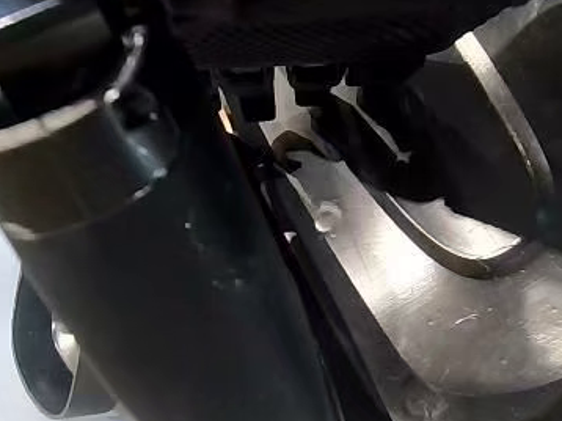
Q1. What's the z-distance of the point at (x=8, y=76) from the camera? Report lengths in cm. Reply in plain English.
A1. In this image, the depth of the point at (x=8, y=76) is roughly 5.2 centimeters.

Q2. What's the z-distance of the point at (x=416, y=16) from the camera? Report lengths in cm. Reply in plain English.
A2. In this image, the depth of the point at (x=416, y=16) is roughly 6.2 centimeters.

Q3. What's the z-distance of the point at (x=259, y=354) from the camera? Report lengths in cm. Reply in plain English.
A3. In this image, the depth of the point at (x=259, y=354) is roughly 7.3 centimeters.

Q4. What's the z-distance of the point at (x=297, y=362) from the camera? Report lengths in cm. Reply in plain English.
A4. In this image, the depth of the point at (x=297, y=362) is roughly 7.8 centimeters.

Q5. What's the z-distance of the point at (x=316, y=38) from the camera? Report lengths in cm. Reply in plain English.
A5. In this image, the depth of the point at (x=316, y=38) is roughly 6.4 centimeters.

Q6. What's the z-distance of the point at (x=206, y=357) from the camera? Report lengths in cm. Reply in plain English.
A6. In this image, the depth of the point at (x=206, y=357) is roughly 7.0 centimeters.

